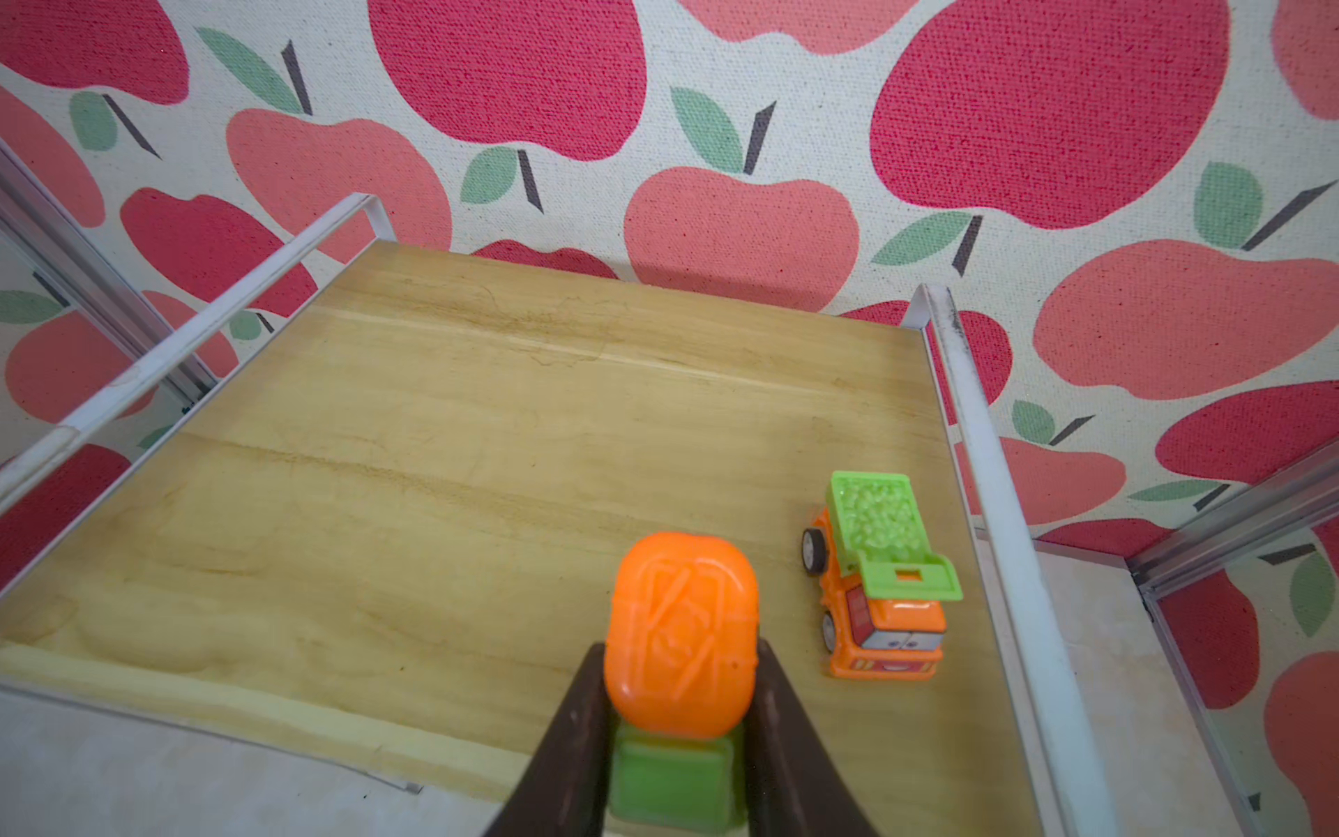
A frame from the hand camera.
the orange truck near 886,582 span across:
35 mm.
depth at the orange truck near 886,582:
119 mm.
